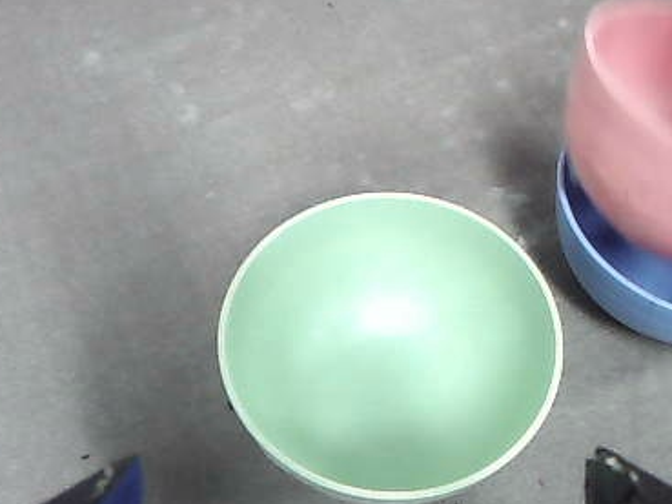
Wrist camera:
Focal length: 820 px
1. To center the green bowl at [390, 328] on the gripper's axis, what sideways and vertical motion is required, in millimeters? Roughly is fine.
Go 13 mm to the right and 88 mm down.
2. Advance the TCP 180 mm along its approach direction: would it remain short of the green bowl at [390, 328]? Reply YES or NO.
YES.
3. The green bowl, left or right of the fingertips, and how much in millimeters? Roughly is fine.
13 mm to the right, more or less.
